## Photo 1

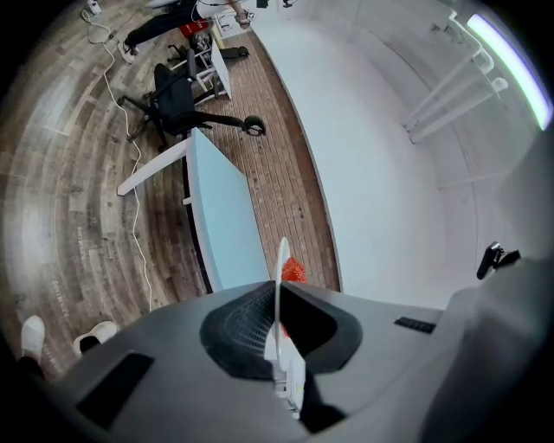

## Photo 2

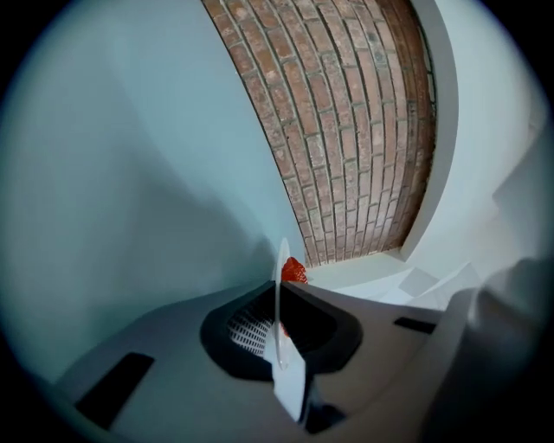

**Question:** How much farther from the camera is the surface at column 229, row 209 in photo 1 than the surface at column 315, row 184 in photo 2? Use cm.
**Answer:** 20.2 cm

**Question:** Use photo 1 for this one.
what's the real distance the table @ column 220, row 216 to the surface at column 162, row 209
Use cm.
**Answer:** 87.5 cm

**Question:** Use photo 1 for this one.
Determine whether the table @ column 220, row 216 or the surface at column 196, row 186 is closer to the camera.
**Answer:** the surface at column 196, row 186

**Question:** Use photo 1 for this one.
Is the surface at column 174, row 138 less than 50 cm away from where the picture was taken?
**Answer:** no

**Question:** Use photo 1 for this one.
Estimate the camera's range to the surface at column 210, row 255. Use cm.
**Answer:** 44.9 cm

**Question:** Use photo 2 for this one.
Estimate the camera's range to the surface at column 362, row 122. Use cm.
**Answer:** 32.0 cm

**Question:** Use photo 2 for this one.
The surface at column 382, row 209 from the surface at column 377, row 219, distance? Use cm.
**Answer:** 6.3 cm

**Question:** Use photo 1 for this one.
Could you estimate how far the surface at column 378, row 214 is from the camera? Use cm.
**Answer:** 104.3 cm

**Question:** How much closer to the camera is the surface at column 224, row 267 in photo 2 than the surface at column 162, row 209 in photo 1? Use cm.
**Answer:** 85.6 cm

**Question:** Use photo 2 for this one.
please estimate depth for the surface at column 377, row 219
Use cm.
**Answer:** 59.1 cm

